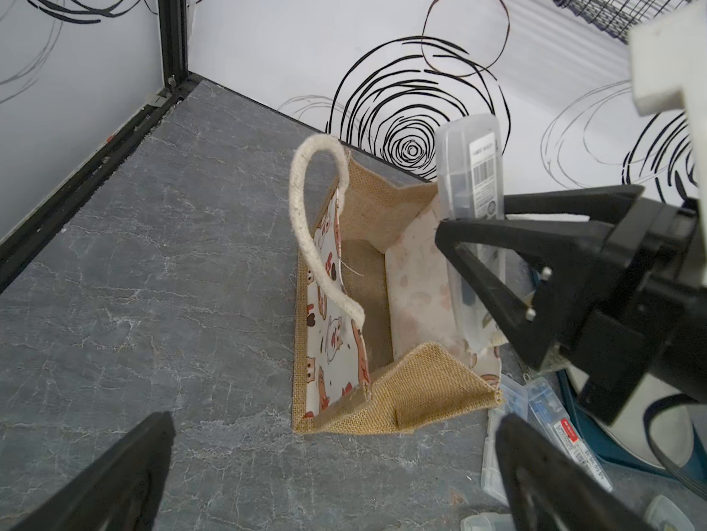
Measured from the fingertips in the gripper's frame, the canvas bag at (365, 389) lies 0.021 metres right, 0.101 metres down and 0.094 metres forward.
